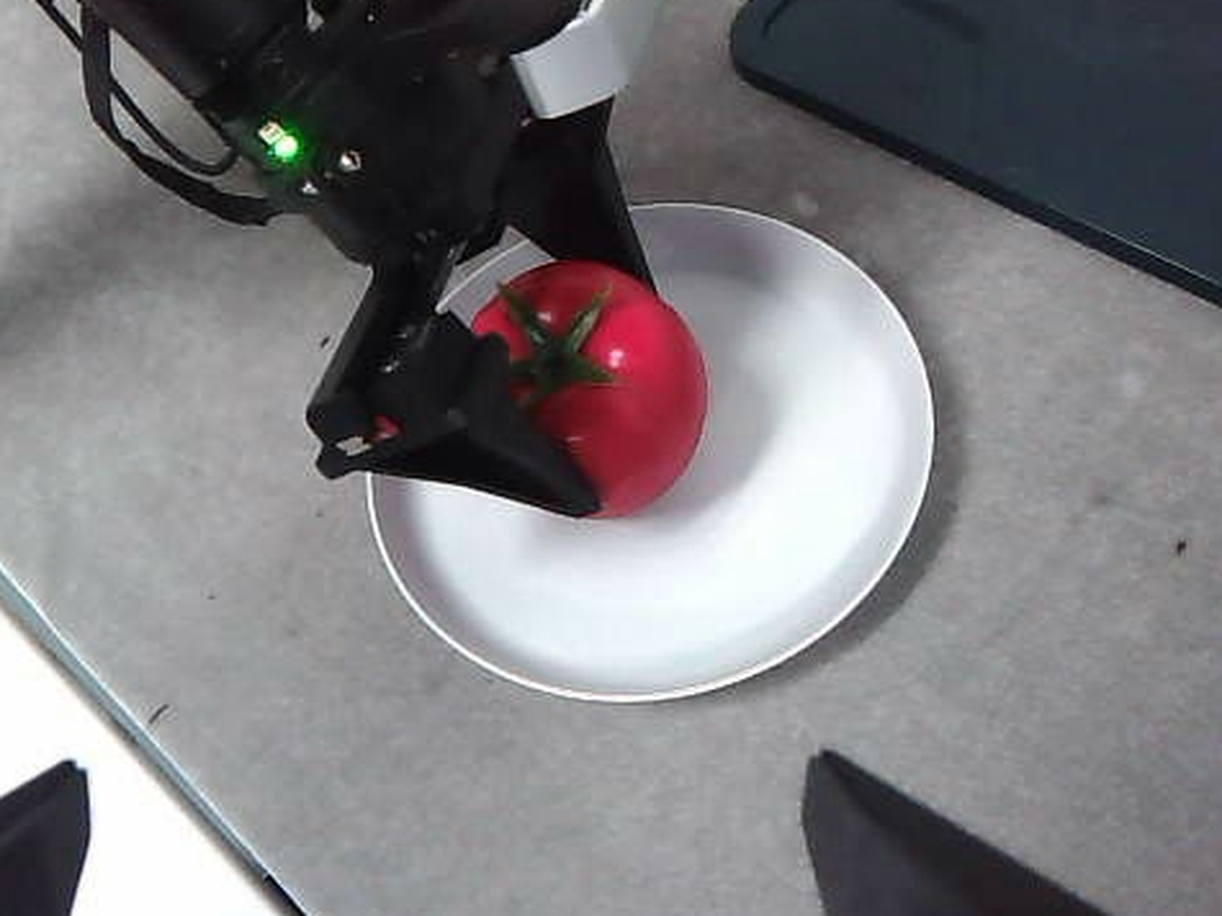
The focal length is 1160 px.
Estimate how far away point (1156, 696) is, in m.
0.32
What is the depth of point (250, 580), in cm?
42.3
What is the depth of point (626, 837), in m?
0.35
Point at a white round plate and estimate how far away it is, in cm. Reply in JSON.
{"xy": [675, 600], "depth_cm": 36.8}
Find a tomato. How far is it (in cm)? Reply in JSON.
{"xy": [608, 361], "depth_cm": 34.0}
